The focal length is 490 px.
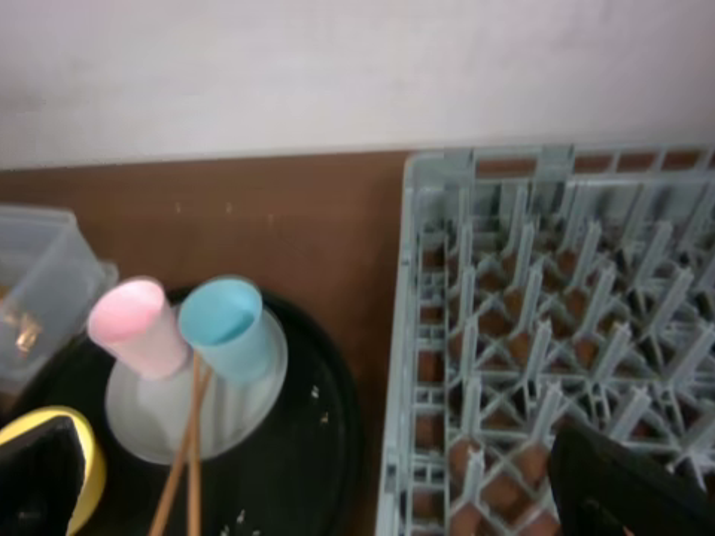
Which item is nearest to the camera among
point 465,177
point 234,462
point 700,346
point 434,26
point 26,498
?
point 26,498

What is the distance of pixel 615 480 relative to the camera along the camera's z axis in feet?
0.260

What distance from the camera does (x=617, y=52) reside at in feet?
1.915

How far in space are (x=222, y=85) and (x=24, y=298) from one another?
38.4cm

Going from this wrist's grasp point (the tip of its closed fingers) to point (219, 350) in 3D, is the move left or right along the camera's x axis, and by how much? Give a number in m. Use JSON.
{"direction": "left", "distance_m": 0.109}

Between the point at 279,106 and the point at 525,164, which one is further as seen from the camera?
the point at 279,106

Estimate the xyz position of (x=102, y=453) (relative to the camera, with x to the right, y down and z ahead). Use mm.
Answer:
(-228, 166, 408)

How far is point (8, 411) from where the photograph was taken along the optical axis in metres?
0.481

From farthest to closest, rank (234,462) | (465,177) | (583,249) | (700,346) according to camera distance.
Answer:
(465,177)
(583,249)
(234,462)
(700,346)

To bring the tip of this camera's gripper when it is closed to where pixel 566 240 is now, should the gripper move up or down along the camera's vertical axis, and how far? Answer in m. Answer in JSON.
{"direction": "up", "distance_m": 0.064}

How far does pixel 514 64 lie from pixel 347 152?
9.82 inches

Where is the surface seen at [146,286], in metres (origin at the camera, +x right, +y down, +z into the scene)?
(-0.209, 0.019, 0.460)

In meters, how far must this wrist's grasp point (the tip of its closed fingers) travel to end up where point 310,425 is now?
0.362

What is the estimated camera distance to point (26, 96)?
0.713 m

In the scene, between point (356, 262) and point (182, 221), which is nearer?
point (356, 262)

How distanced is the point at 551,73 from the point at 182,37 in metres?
0.472

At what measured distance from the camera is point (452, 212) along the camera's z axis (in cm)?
57.0

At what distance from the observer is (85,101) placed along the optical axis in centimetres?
71.0

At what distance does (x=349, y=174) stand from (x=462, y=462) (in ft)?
1.386

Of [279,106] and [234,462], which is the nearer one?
[234,462]

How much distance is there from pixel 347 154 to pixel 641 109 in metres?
0.378

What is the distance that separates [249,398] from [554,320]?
0.303m

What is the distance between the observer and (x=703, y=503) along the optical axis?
68 millimetres

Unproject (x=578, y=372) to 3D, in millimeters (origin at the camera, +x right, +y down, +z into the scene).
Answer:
(188, 90, 434)

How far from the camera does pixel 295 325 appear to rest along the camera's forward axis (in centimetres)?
50.3

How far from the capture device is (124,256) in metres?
0.631

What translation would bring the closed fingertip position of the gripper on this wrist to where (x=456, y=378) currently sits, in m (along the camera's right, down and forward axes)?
(0.097, 0.064, 0.346)
